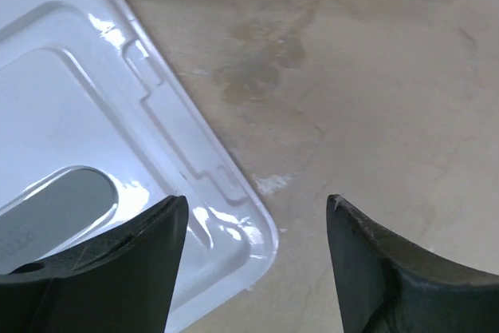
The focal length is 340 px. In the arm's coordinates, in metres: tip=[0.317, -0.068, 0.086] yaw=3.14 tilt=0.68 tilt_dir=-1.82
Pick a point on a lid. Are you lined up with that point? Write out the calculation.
Lid: at (60, 101)
Going straight down, the gripper lands at: (239, 166)
Offset right in the picture ≈ -0.094 m
Offset up in the picture ≈ 0.041 m
Picture right, in the arm's axes = (cos(yaw), sin(yaw)) = (cos(3.14), sin(3.14)) = (-1.000, 0.002)
Picture up, in the arm's axes = (-sin(yaw), cos(yaw)) = (-0.002, -1.000)
Move = offset right · picture right + offset up · picture up = -0.094 · (-1.000, 0.002) + 0.041 · (-0.002, -1.000) = (0.094, -0.041) m
Target = tip + move = (0.317, -0.068) + (0.094, -0.041) = (0.411, -0.109) m
Length of the move = √(0.094² + (-0.041)²) = 0.103 m
Lined up (within 0.02 m)? 0.103 ≥ 0.02, so no
